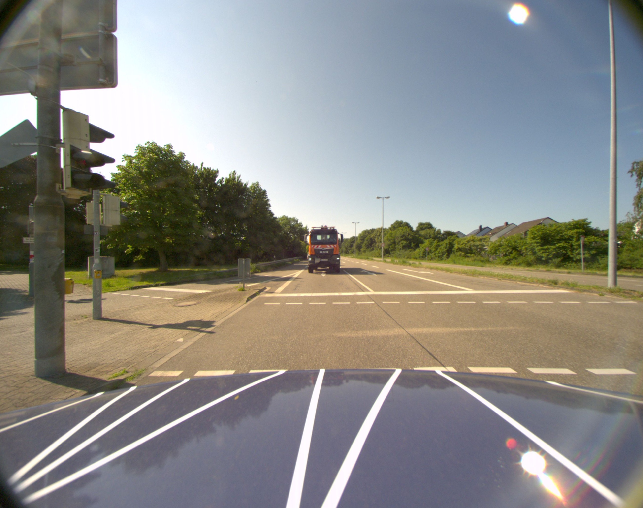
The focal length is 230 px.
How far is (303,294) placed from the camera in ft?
29.4

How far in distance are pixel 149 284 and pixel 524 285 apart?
1818 centimetres

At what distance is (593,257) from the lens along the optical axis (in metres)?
21.5

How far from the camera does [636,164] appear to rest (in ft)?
76.2

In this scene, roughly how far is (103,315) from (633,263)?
114 ft

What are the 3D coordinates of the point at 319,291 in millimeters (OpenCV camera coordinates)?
(-130, 1489, 9628)

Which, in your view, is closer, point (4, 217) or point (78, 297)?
point (78, 297)

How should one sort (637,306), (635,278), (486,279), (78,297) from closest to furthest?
(637,306) < (78,297) < (486,279) < (635,278)

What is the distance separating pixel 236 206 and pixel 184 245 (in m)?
12.8

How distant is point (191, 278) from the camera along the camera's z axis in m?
13.7

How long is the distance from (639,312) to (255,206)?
30718 mm

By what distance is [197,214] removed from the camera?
19856 mm

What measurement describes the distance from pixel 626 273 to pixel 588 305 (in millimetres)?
20268

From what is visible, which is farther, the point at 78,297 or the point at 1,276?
the point at 1,276

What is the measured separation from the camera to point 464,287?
10.2 metres

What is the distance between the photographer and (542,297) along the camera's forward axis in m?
7.59

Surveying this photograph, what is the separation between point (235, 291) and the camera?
31.4 ft

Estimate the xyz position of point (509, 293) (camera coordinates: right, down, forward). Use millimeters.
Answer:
(6917, 1348, 8360)

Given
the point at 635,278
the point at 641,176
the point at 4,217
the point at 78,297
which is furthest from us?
the point at 641,176

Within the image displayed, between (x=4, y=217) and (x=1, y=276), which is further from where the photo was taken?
(x=4, y=217)

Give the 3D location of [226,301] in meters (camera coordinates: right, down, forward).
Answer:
(-3.30, 1.54, 7.72)

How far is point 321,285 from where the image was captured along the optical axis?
11.4 meters

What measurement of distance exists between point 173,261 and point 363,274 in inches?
910
